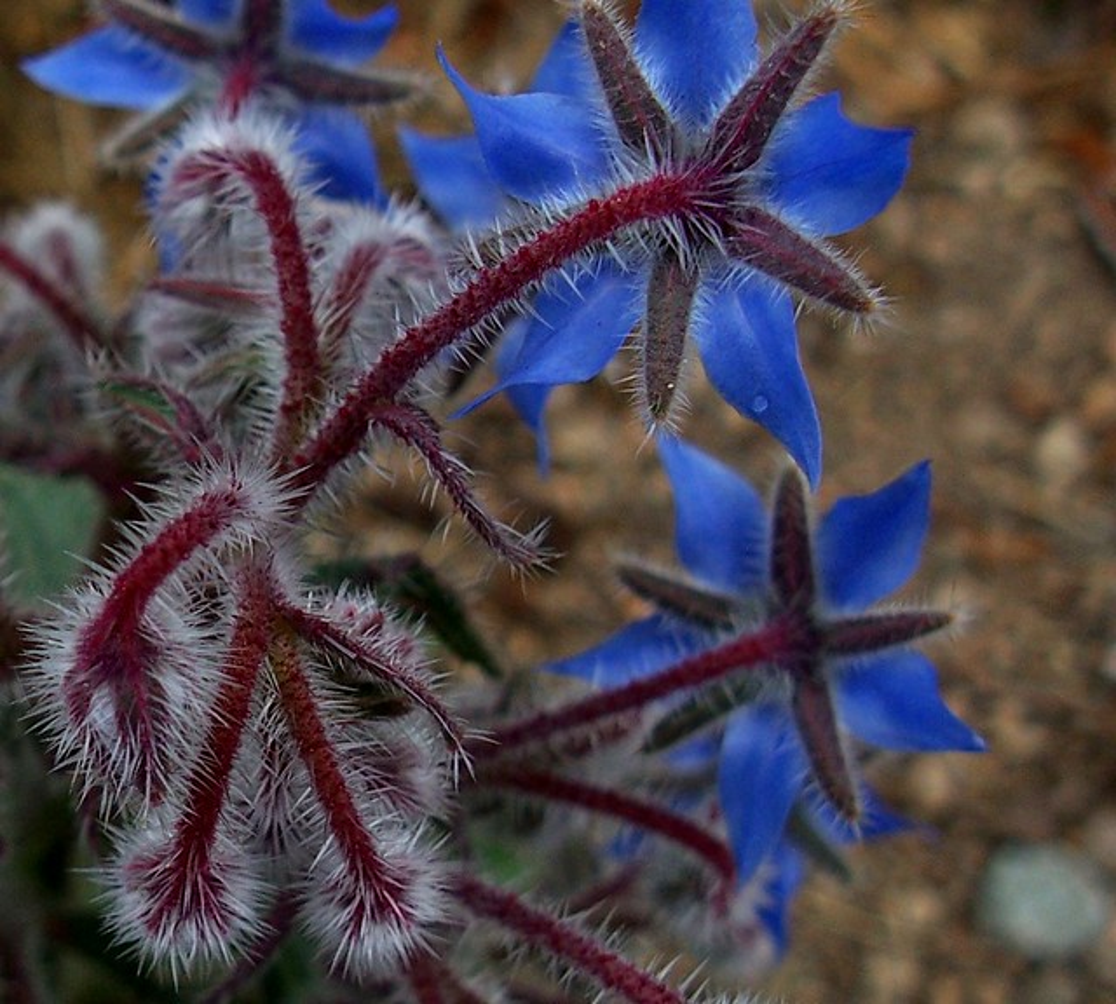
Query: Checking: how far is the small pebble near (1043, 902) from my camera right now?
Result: Around 22.9 centimetres.
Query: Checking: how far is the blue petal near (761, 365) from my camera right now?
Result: Around 12.1 centimetres.
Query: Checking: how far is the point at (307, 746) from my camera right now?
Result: Around 11.5 centimetres.
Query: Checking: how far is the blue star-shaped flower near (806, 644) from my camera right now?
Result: Around 14.1 centimetres.
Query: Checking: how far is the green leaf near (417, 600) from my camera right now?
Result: Around 13.9 centimetres.
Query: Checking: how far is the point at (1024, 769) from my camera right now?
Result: Around 23.5 centimetres.
